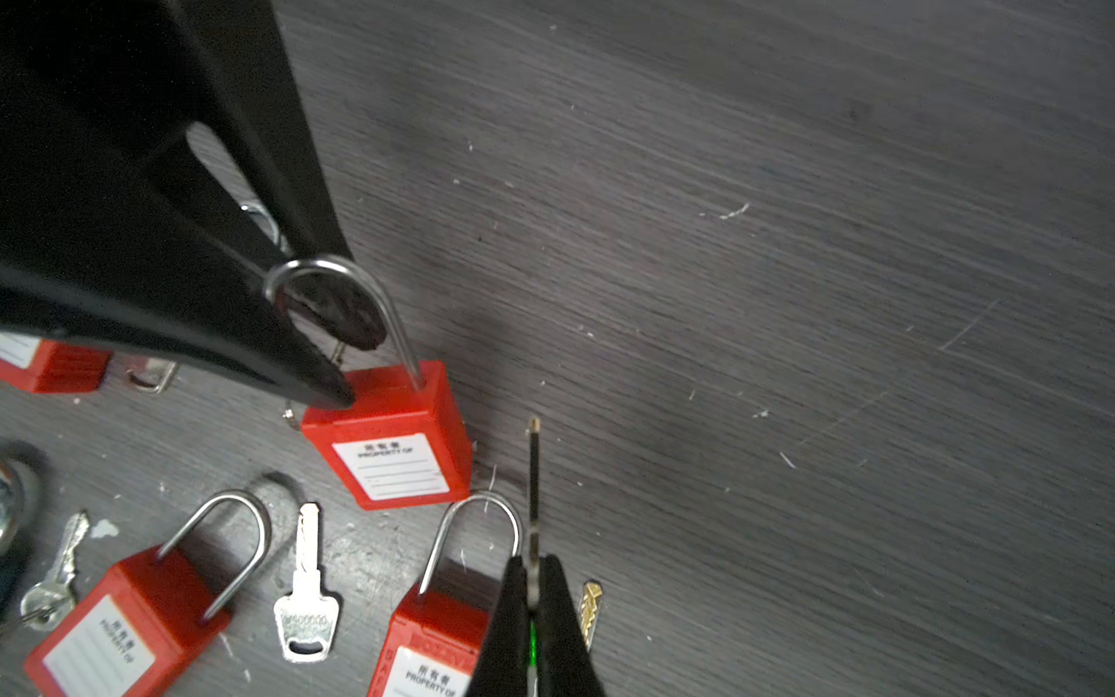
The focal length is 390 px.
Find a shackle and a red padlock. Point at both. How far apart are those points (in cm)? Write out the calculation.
Shackle: at (234, 495), depth ~ 13.8 cm
Red padlock: at (133, 635), depth ~ 12.9 cm
Offset across the image ~ 4.9 cm
Depth offset = 13.8 - 12.9 = 0.9 cm
Total distance = sqrt(offset across the image**2 + depth offset**2) = sqrt(4.9**2 + 0.9**2) = 5.0 cm
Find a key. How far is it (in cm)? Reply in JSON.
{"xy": [308, 611], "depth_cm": 14.6}
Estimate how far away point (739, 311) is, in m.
0.149
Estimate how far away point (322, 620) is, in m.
0.146
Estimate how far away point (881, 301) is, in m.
0.147
